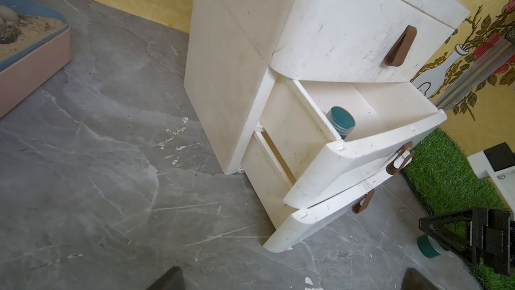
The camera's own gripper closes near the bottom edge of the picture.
The up/down move of the end effector in its own frame that lines it up with the drawer located at (x=328, y=163) is 10 millimetres up.
The side-to-side move that centers the gripper on the drawer located at (x=328, y=163) is 28 millimetres right.
The axial distance from the jaws to the drawer located at (x=328, y=163) is 78 millimetres.
